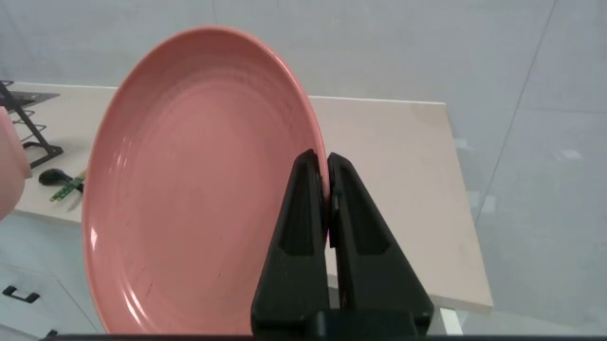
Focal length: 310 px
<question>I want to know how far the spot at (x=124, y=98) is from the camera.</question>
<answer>18.7 cm</answer>
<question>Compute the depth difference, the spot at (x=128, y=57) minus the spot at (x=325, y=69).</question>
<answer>16.0 cm</answer>
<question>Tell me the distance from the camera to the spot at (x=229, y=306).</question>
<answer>16.1 cm</answer>
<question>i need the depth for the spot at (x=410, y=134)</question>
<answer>61.0 cm</answer>
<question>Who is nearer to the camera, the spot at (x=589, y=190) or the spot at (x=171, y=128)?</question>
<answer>the spot at (x=171, y=128)</answer>
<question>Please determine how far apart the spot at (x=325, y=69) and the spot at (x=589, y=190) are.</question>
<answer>72.0 cm</answer>
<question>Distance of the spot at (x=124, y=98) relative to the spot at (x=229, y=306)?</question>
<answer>13.6 cm</answer>
